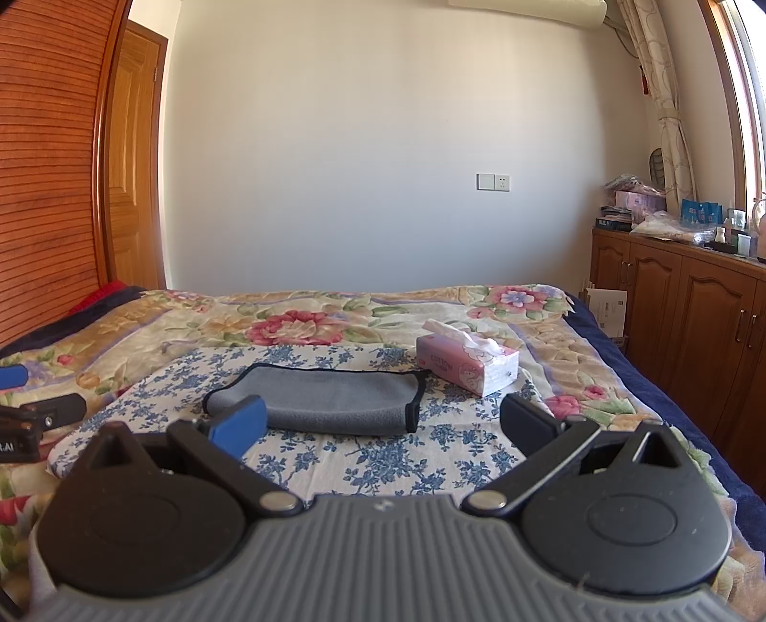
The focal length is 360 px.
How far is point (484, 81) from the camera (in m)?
1.490
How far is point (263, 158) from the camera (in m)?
1.689
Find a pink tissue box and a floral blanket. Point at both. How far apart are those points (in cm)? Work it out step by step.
Pink tissue box: at (474, 370), depth ≈ 49.6 cm
Floral blanket: at (171, 344), depth ≈ 74.4 cm
Difference across the image ≈ 64.5 cm
Depth difference = 74.4 - 49.6 = 24.8 cm
Straight-line distance = sqrt(difference across the image^2 + depth difference^2) = sqrt(64.5^2 + 24.8^2) = 69.1 cm
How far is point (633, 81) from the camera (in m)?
1.340
